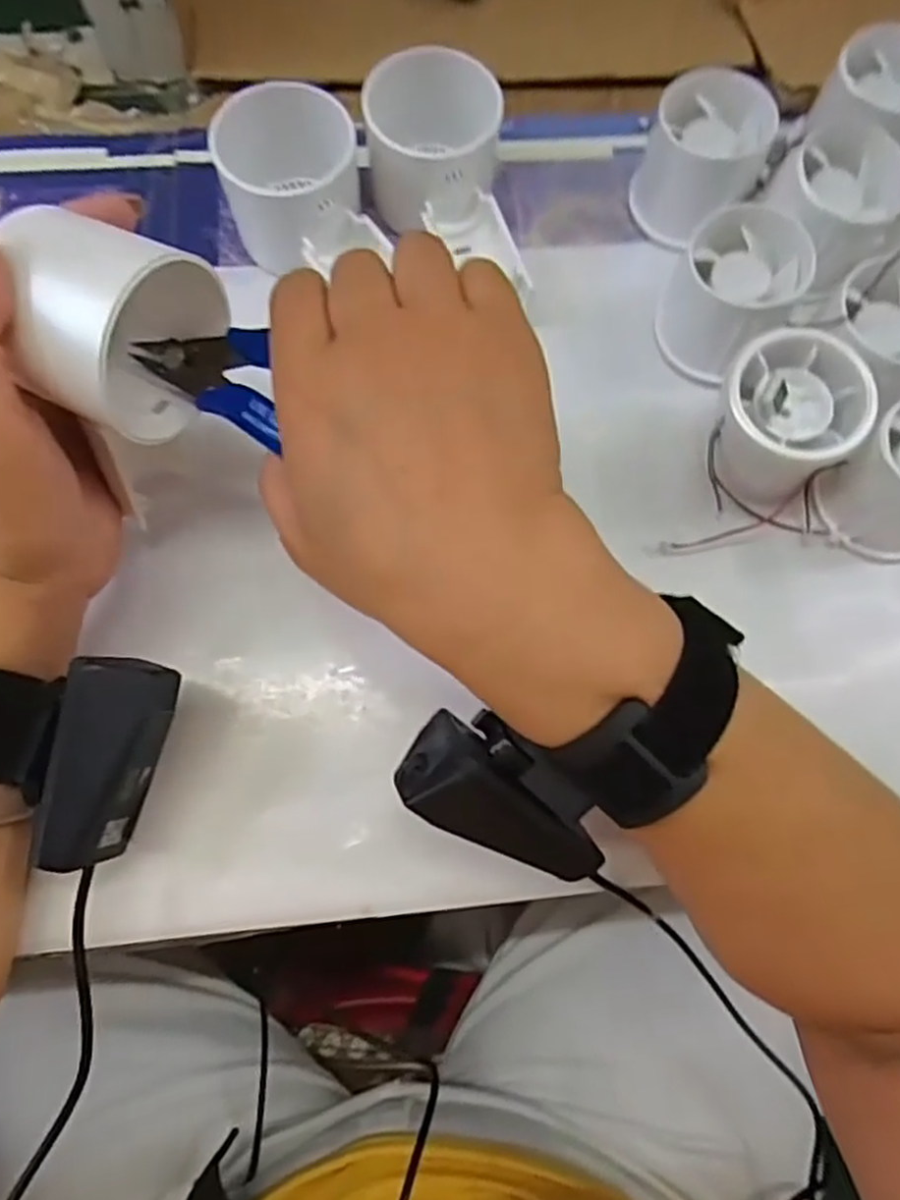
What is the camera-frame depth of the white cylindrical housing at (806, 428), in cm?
30.7
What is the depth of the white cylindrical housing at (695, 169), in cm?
34.9
